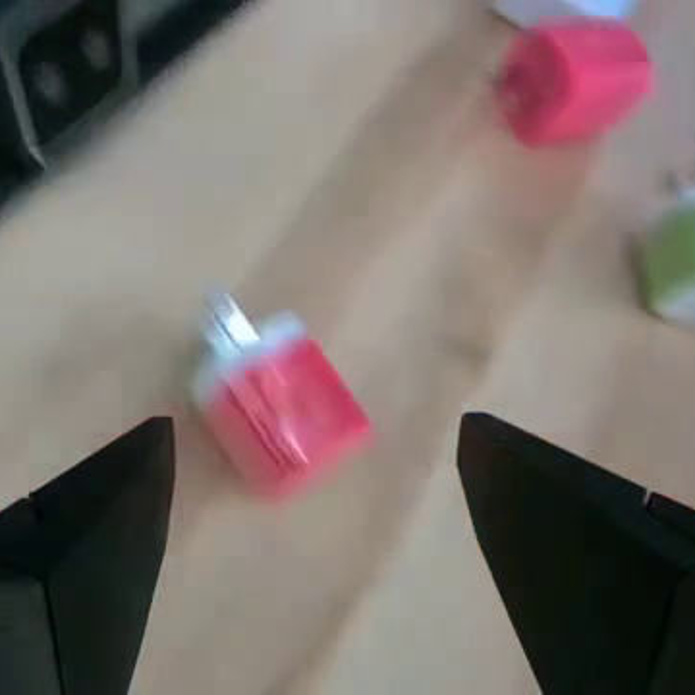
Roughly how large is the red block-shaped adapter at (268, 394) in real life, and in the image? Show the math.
Actual size ~ 4.6 cm
Edges: (210, 311), (321, 470)
Size in pixels = sqrt((321 - 210)**2 + (470 - 311)**2) = 194 px
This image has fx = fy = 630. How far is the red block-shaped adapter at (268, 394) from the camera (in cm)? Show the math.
Distance = focal length * actual size / size in pixels = 630 * 4.6 / 194 = 14.9 cm
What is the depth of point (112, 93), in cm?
18.8
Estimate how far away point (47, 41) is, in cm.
15.3
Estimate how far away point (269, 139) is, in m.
0.210
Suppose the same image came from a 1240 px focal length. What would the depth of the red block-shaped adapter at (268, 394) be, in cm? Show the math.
Distance = focal length * actual size / size in pixels = 1240 * 4.6 / 194 = 29.4 cm
